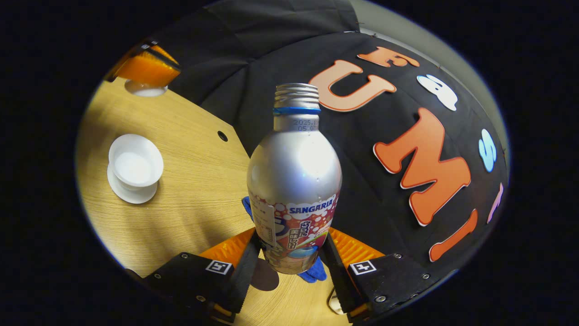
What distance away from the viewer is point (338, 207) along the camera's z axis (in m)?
0.42

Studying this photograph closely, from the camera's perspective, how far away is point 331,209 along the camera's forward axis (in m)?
0.09

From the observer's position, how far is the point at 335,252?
89mm

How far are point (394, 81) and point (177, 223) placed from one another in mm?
810

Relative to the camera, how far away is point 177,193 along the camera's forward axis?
0.22 meters

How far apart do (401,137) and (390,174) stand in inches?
5.44

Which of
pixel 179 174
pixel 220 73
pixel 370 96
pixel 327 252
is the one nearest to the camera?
pixel 327 252

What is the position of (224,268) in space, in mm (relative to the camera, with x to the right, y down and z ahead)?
(-40, 72, 60)

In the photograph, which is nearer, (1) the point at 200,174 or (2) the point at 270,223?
(2) the point at 270,223

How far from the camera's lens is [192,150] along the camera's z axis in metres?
0.33

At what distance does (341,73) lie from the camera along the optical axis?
480 mm

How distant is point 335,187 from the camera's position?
0.08 meters

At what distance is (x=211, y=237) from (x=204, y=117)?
1.728 feet

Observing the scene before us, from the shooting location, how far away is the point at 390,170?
36.2cm

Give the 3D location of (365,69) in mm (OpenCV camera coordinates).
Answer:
(324, -460, 444)

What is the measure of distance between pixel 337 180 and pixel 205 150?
0.41 meters

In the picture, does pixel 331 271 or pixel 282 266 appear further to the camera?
pixel 282 266

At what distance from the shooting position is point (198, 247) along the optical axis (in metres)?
0.17

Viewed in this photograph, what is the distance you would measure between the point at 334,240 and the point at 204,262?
106 mm

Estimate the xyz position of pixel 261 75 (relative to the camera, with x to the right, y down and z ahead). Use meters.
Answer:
(-0.134, -0.481, 0.583)

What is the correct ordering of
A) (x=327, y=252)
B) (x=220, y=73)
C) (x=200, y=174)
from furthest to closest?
(x=220, y=73)
(x=200, y=174)
(x=327, y=252)

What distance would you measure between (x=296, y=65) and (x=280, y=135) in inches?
27.01

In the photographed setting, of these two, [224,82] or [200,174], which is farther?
[224,82]
